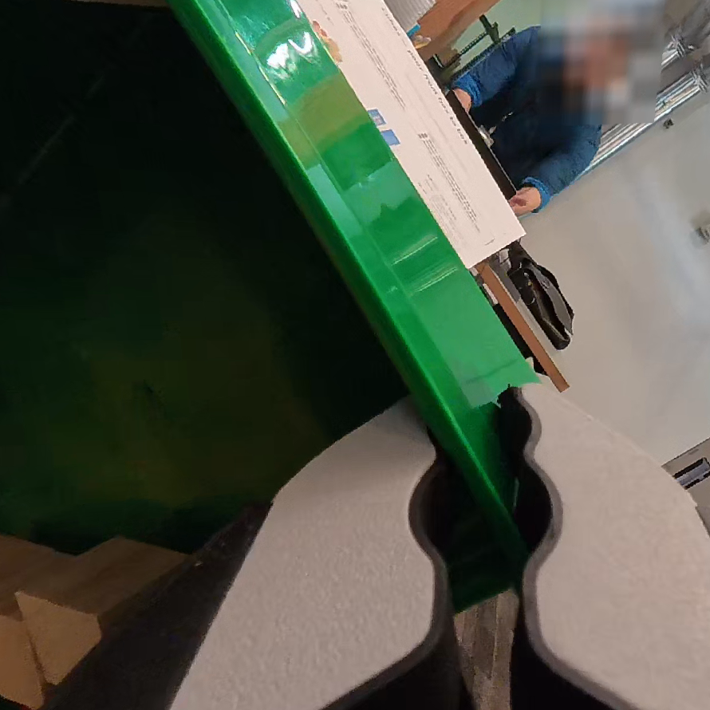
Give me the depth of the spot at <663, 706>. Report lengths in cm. 5.7
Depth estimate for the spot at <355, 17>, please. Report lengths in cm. 67.3
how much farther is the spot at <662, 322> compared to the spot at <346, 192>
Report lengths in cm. 425.3
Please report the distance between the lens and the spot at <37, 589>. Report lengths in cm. 23.4
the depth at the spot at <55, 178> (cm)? 26.5
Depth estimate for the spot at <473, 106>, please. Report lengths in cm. 237.8
